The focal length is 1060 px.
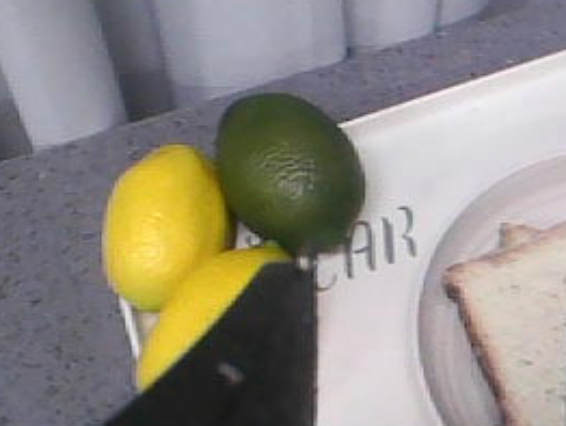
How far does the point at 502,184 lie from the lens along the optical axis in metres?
0.533

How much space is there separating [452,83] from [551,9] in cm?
8.6

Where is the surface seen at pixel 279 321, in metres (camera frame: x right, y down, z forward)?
(0.000, 0.010, 0.102)

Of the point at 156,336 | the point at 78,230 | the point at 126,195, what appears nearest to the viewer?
the point at 156,336

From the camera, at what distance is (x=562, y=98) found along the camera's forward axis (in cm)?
57.3

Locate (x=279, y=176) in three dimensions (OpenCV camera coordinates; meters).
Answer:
(-0.002, -0.017, 0.488)

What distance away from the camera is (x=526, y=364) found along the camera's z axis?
441 millimetres

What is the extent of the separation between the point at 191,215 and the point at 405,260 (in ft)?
0.358

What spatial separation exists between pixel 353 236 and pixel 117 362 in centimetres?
12.3

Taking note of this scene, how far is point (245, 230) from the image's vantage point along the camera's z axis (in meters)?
0.521

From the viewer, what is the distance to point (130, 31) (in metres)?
0.564

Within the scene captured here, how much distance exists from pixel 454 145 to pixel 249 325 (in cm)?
47.3

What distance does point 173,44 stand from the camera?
1.836ft

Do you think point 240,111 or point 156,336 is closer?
point 156,336

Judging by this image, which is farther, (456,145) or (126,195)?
(456,145)

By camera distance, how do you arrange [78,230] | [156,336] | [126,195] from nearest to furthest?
[156,336] < [126,195] < [78,230]

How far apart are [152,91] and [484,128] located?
0.185 meters

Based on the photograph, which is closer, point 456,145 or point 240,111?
point 240,111

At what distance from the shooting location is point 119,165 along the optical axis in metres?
0.578

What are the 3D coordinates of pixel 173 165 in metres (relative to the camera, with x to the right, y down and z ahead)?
(-0.051, -0.023, 0.513)

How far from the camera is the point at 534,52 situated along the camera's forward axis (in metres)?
0.600

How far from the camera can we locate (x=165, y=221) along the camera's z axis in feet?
1.597

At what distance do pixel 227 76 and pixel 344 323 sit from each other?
153 mm
